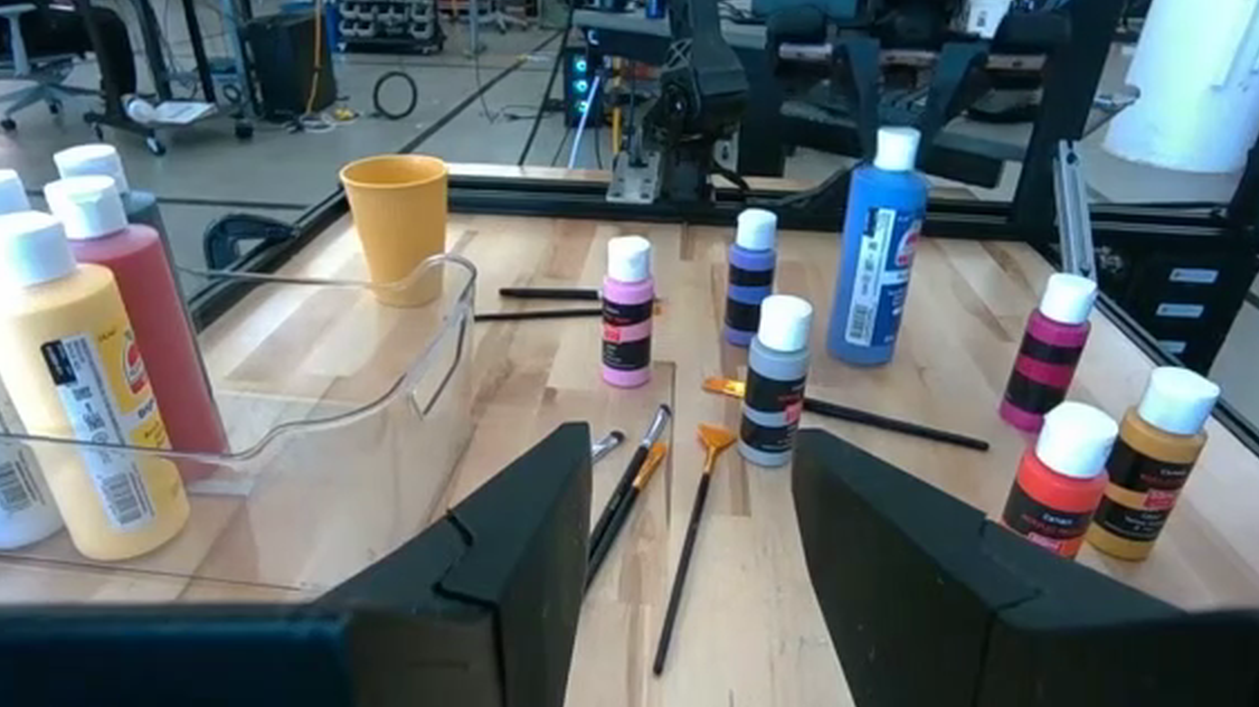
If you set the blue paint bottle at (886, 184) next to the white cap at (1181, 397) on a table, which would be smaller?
white cap
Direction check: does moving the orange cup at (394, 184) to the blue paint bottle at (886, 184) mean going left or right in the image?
right
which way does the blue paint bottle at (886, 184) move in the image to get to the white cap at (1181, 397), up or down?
down
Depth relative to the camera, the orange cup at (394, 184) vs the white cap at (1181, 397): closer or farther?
farther
